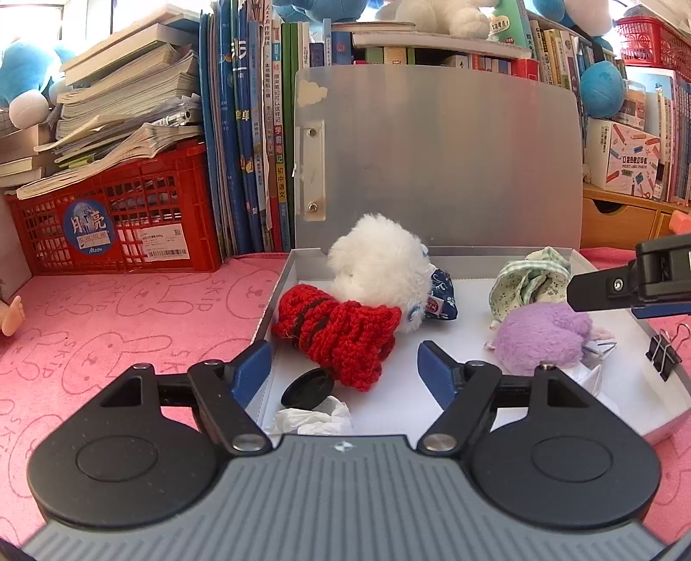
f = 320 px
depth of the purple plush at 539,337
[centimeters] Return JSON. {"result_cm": 17.1}
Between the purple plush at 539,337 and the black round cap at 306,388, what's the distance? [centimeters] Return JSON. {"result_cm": 14.4}
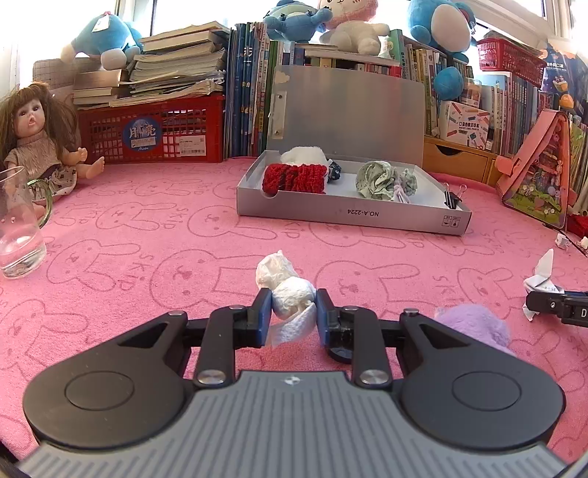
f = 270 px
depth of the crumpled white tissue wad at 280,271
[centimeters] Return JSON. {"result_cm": 15.9}
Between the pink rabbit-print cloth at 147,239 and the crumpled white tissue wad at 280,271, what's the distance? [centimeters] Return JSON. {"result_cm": 17.7}
